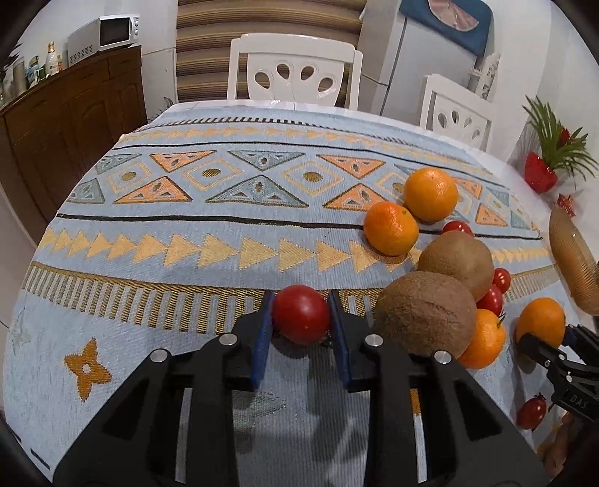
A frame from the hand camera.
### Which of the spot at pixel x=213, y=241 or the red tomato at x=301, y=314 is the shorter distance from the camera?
The red tomato at x=301, y=314 is nearer the lens.

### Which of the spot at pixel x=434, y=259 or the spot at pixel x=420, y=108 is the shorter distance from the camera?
The spot at pixel x=434, y=259 is nearer the lens.

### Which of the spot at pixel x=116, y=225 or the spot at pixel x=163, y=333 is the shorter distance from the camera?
The spot at pixel x=163, y=333 is nearer the lens.

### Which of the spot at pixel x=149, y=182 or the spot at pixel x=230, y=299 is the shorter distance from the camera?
The spot at pixel x=230, y=299 is nearer the lens.

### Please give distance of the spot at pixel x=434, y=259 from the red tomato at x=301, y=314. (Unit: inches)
Just about 3.8 inches.

